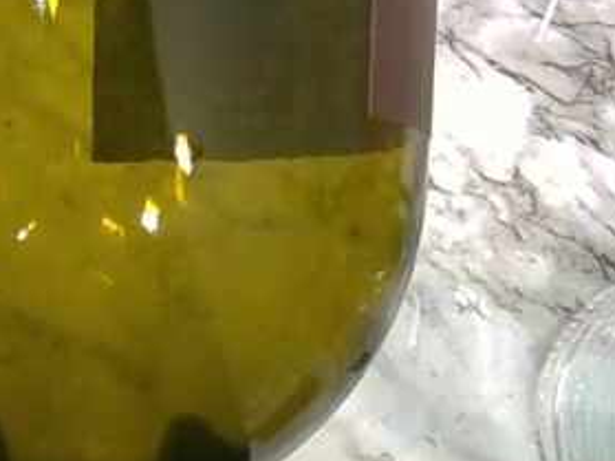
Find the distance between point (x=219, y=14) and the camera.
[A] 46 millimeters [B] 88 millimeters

[B] 88 millimeters

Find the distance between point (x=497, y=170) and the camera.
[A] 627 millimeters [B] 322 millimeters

[B] 322 millimeters

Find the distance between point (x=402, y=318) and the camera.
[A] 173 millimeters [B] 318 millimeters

[B] 318 millimeters

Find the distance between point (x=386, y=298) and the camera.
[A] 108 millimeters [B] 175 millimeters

[A] 108 millimeters

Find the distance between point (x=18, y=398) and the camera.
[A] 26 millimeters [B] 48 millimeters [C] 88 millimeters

[C] 88 millimeters

